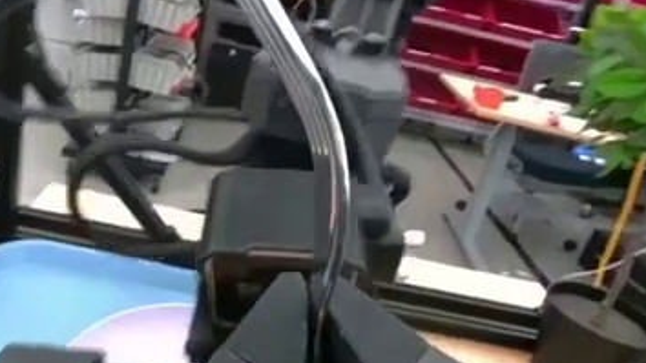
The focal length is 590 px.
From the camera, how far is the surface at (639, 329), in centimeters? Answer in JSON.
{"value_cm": 64.5}
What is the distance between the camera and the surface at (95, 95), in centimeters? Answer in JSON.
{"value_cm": 273.2}
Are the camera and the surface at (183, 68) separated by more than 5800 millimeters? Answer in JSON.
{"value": false}
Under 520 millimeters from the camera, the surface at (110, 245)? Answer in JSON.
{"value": false}
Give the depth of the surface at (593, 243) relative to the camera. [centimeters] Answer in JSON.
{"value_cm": 318.9}
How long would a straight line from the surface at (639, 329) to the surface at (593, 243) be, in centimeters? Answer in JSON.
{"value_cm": 275.4}
